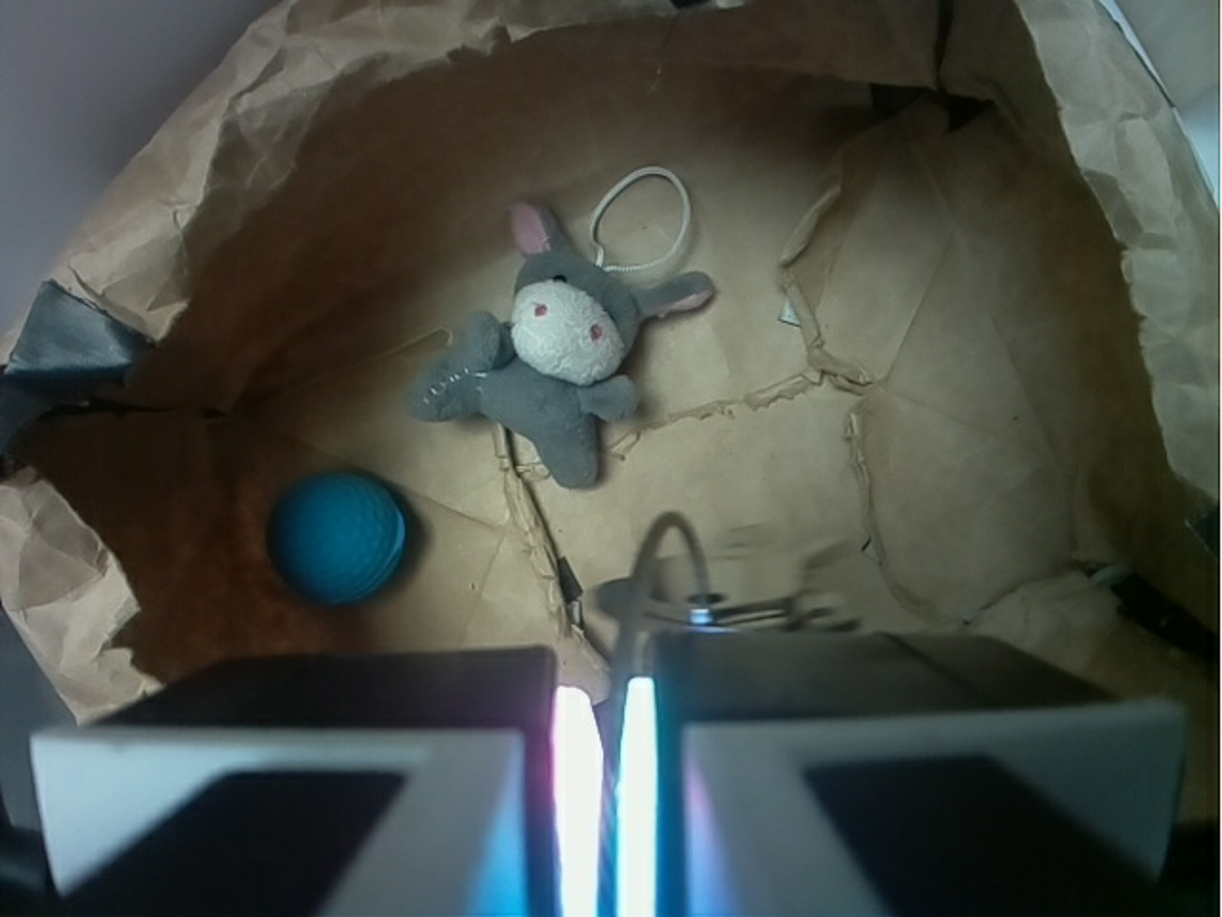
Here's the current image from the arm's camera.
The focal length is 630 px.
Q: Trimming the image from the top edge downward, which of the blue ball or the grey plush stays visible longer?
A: The blue ball.
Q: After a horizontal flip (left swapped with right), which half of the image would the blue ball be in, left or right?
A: Right.
